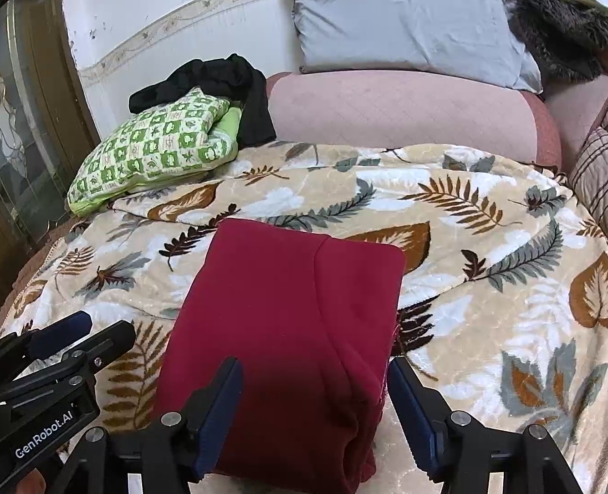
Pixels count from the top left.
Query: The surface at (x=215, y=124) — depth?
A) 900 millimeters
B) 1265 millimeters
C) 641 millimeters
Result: C
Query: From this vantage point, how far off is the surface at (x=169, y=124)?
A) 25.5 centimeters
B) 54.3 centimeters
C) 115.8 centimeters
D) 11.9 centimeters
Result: B
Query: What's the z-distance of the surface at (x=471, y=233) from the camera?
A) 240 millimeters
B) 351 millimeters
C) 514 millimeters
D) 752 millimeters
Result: B
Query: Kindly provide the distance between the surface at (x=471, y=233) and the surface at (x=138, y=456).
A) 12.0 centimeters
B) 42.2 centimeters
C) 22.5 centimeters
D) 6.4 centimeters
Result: B
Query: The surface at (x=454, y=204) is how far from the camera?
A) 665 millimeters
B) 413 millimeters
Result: B
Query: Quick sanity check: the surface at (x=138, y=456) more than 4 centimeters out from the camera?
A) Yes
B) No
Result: A
